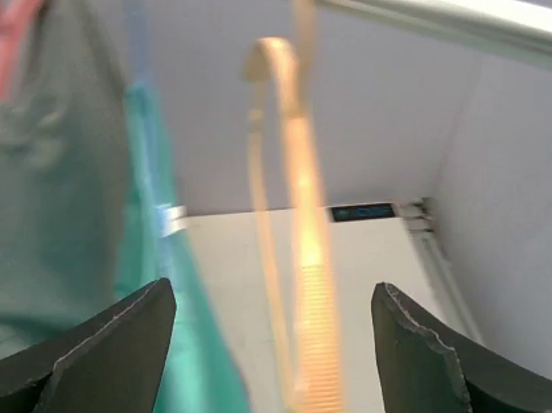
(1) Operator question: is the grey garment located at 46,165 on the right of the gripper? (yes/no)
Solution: no
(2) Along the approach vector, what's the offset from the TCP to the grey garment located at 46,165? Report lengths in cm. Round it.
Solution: 20 cm
